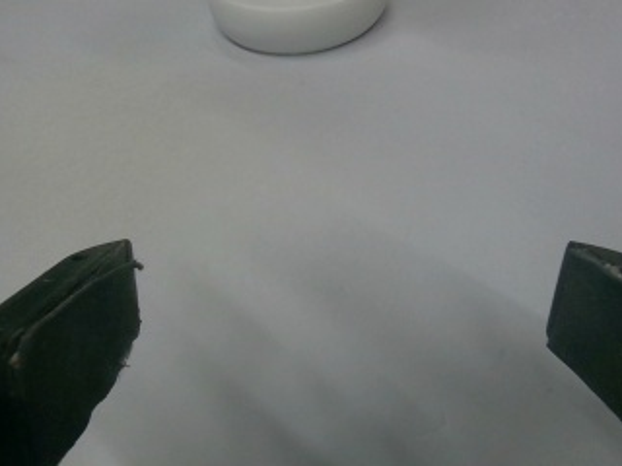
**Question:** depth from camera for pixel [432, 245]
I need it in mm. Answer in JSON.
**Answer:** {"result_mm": 166}

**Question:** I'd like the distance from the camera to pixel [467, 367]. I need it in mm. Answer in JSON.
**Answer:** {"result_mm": 136}

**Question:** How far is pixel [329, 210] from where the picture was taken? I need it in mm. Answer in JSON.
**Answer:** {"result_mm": 181}

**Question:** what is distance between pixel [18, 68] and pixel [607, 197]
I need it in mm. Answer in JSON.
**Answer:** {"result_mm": 344}

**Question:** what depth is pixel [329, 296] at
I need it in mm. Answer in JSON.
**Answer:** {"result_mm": 156}

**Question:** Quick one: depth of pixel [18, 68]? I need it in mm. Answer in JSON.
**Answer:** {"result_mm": 273}

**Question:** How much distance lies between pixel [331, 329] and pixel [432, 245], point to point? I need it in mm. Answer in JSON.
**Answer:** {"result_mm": 53}

